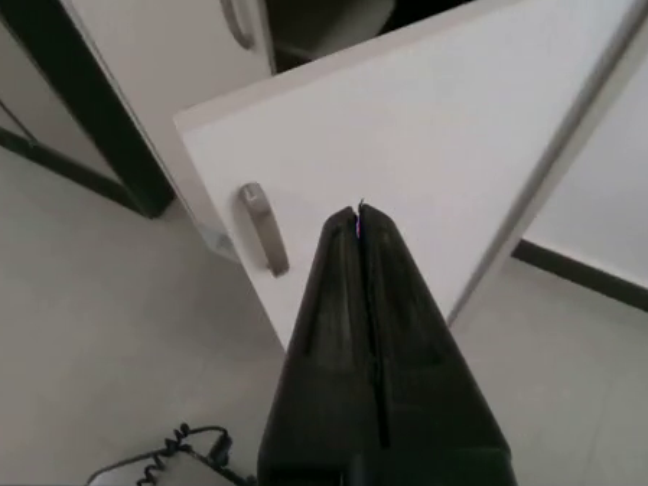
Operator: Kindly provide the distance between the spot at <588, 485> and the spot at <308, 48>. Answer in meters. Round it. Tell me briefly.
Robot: I'd say 0.84 m.
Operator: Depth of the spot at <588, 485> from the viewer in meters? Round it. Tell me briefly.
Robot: Somewhere near 0.80 m.
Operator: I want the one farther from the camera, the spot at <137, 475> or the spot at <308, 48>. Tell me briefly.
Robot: It's the spot at <137, 475>.
